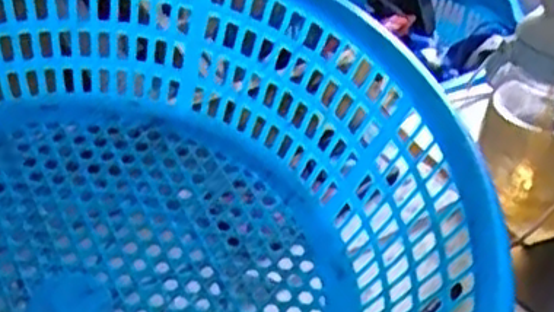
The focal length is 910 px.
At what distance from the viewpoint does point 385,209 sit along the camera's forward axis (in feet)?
2.139

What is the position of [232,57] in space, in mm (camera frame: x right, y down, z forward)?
(-36, -79, 742)

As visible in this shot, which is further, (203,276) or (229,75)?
(229,75)

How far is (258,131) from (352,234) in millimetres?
123

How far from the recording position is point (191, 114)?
767 mm

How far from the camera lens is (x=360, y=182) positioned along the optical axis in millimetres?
687

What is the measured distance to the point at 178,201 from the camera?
28.02 inches

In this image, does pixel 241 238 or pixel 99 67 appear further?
pixel 99 67

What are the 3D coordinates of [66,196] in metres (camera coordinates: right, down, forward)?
(-0.159, 0.030, 0.704)

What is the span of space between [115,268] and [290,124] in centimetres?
17.9

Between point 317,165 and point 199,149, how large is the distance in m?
0.100

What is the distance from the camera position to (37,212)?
0.689m

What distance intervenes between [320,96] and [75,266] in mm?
222

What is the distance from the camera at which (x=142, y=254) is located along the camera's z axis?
26.28 inches

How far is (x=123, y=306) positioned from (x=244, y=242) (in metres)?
0.105

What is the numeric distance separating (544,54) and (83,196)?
375 millimetres

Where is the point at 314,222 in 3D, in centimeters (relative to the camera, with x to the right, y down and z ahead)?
(2.9, 5.1, 70.8)

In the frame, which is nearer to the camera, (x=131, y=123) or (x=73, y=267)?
(x=73, y=267)

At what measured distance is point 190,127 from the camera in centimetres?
75.8

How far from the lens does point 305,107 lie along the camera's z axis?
2.360ft

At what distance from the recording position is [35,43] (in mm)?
754
